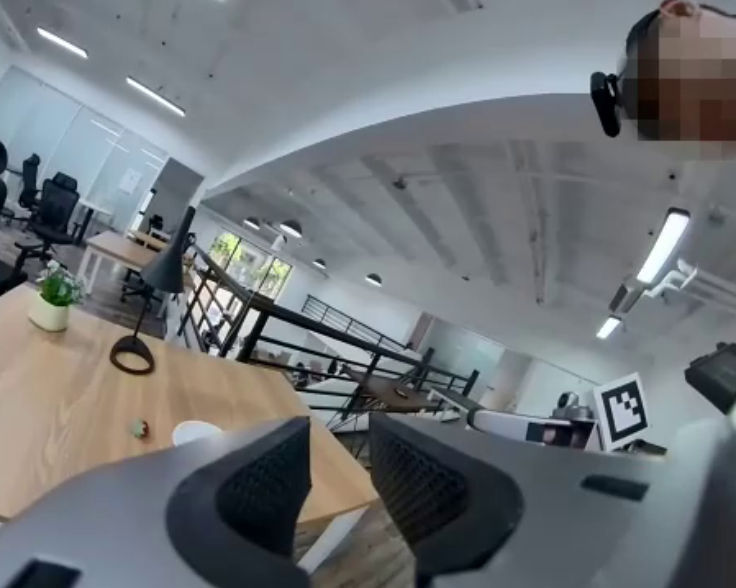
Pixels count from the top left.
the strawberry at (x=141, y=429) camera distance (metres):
0.37
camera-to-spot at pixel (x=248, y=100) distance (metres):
3.22
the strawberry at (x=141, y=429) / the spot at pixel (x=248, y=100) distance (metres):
4.83
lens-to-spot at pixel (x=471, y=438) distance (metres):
0.08
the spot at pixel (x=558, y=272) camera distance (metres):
3.92
